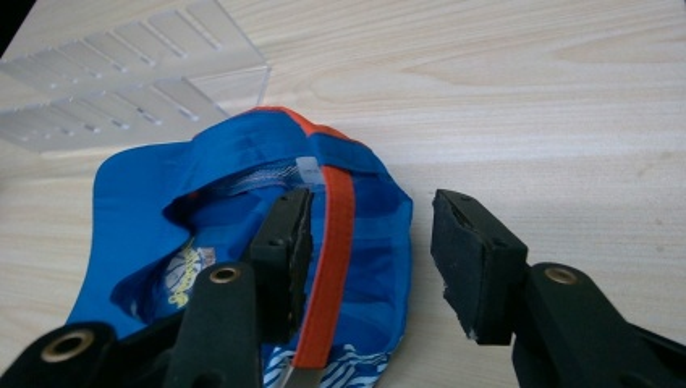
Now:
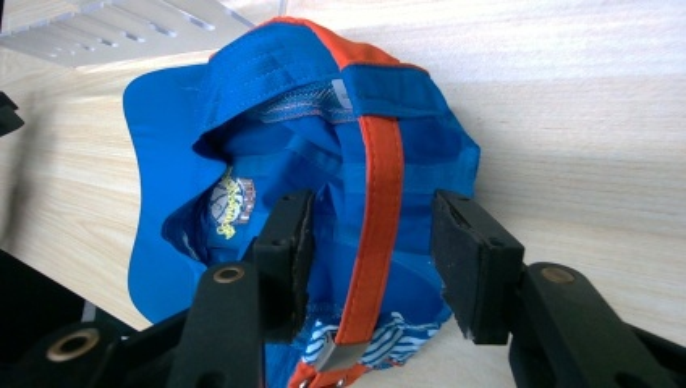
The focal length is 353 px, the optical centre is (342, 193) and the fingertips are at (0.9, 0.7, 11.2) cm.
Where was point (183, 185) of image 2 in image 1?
[142, 251]
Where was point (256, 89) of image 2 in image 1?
[231, 162]
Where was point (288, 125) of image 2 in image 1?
[256, 192]
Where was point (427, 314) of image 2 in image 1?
[375, 347]
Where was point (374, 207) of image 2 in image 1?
[332, 234]
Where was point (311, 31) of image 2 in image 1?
[285, 114]
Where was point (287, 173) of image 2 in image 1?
[251, 232]
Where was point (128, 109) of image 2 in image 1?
[100, 181]
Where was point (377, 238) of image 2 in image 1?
[334, 260]
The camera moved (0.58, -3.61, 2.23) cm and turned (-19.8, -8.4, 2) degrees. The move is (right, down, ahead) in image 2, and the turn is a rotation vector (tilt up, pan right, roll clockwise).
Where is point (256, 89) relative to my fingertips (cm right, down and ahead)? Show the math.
In image 1: (231, 162)
Lens distortion: small
With the camera's turn undone = (231, 162) rotated by (19.8, 8.4, -2) degrees = (275, 37)
Disparity in y = 37 - 89 = -52 px
Pixels from centre = 37 - 193 = -156 px
Depth = (focal length * move down - pixels from centre * move ahead) / disparity = (353 * (-3.61) - (-156) * 2.23) / (-52) = (-1274.33 - (-347.88)) / (-52) = -926.45 / (-52) = 17.8 cm
Right of the camera = (x - centre x) * depth / focal length = (256 - 342) * 17.8 / 353 = -4.3 cm
Down from the camera = (y - centre y) * depth / focal length = (89 - 193) * 17.8 / 353 = -5.2 cm
Offset = (right, down, depth) - fingertips = (-4.3, -5.2, 17.8) - (0.9, 0.7, 11.2) = (-5.2, -5.9, 6.6) cm
Would closing now pinch that exact spot? no
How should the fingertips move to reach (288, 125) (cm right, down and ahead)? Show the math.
In image 1: (256, 192)
Lens distortion: small
With the camera's turn undone = (256, 192) rotated by (19.8, 8.4, -2) degrees = (304, 69)
Disparity in y = 69 - 125 = -56 px
Pixels from centre = 69 - 193 = -124 px
Depth = (focal length * move down - pixels from centre * move ahead) / disparity = (353 * (-3.61) - (-124) * 2.23) / (-56) = (-1274.33 - (-276.52)) / (-56) = -997.81 / (-56) = 17.8 cm
Right of the camera = (x - centre x) * depth / focal length = (288 - 342) * 17.8 / 353 = -2.7 cm
Down from the camera = (y - centre y) * depth / focal length = (125 - 193) * 17.8 / 353 = -3.4 cm
Offset = (right, down, depth) - fingertips = (-2.7, -3.4, 17.8) - (0.9, 0.7, 11.2) = (-3.6, -4.1, 6.6) cm
Would closing now pinch that exact spot? no
